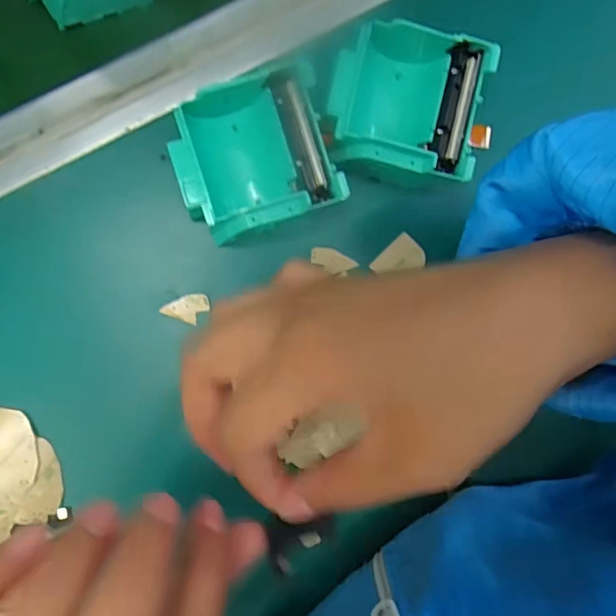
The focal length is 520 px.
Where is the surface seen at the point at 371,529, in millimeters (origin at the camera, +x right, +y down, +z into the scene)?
(37, 128, 298)

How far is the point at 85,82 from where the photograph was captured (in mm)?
288

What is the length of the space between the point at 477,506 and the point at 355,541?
0.076 meters

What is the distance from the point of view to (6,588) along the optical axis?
12.7cm

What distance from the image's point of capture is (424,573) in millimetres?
214

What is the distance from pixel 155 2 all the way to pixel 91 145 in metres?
0.091

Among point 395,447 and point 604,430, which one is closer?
point 395,447

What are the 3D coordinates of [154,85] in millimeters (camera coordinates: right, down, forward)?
(-86, -125, 289)

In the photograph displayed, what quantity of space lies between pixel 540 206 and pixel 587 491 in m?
0.201

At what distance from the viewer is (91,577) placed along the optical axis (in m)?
0.128

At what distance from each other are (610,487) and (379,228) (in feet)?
0.662

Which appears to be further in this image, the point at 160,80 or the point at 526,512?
the point at 160,80

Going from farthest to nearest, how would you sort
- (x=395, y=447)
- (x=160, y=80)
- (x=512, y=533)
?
(x=160, y=80), (x=512, y=533), (x=395, y=447)

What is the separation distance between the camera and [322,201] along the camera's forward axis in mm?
259

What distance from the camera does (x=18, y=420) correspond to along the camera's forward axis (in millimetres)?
277

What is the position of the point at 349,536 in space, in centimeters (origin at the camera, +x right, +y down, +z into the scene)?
(2.4, 13.1, 29.6)

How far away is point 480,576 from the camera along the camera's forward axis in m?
0.202

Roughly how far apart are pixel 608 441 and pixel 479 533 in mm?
139

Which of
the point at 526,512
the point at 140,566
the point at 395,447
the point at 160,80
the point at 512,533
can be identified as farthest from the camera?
the point at 160,80

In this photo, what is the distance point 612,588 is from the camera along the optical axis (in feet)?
0.577

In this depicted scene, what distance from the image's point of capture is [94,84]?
0.944 ft

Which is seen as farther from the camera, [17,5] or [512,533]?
[17,5]
